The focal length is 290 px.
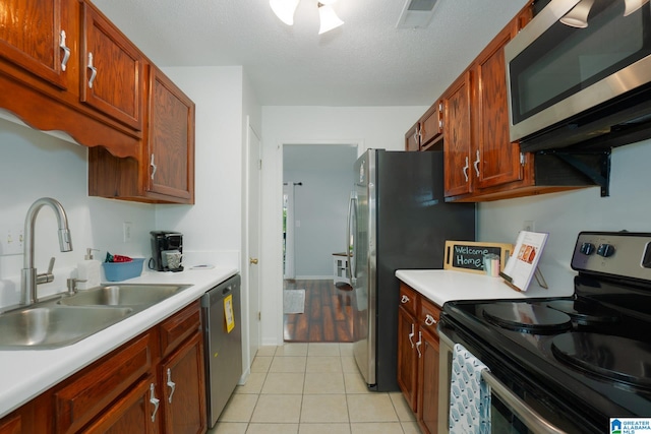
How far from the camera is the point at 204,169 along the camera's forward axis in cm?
218

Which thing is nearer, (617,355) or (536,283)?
(617,355)

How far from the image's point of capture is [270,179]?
2943mm

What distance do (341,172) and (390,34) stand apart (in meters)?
4.31

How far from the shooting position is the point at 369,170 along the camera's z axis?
6.67 ft

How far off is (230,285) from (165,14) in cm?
163

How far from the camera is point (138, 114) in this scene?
1.53m

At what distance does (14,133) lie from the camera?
1.21 m

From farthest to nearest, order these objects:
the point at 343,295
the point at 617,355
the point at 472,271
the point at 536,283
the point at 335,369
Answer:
1. the point at 343,295
2. the point at 335,369
3. the point at 472,271
4. the point at 536,283
5. the point at 617,355

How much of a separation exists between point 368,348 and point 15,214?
6.59 feet

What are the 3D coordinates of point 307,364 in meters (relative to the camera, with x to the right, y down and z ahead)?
(-0.15, 1.25, 2.50)

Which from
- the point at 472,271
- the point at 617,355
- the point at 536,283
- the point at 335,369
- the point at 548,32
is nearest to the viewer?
the point at 617,355

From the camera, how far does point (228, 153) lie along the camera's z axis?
7.16 ft

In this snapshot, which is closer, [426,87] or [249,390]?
[249,390]

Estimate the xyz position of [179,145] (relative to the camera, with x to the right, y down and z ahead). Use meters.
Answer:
(-0.98, -0.48, 1.98)

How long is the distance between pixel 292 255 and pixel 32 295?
191 inches

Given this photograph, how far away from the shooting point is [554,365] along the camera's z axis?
68 cm

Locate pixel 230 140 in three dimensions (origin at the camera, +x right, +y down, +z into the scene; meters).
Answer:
(-0.71, -0.57, 2.18)

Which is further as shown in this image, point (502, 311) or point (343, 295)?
point (343, 295)

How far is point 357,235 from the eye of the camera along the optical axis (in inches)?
92.5

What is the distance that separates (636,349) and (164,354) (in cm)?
152

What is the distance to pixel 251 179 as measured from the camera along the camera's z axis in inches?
97.7

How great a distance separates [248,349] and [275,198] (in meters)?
1.38
